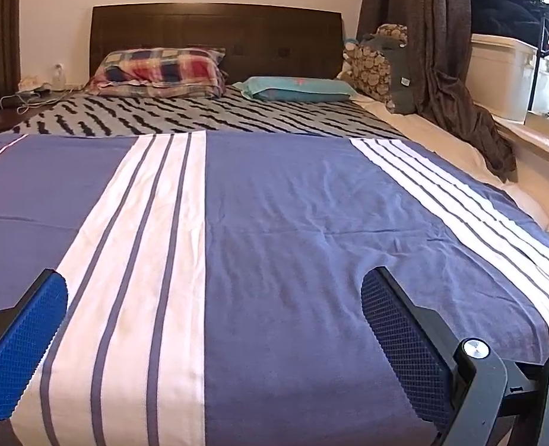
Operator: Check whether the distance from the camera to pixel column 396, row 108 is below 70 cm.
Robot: No
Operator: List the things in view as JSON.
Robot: ["bed", "dark headboard", "plaid pillow", "teal pillow", "blue and white striped bedding", "black and grey patterned sheet", "patterned cushion", "dark curtain", "white plastic bin", "cable", "gripper fingers"]
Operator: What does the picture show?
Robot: A gripper faces a bed with blue and white striped bedding, pillows and a dark headboard, beside a dark curtain and a white bin.
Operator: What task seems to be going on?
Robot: Probably making the bed
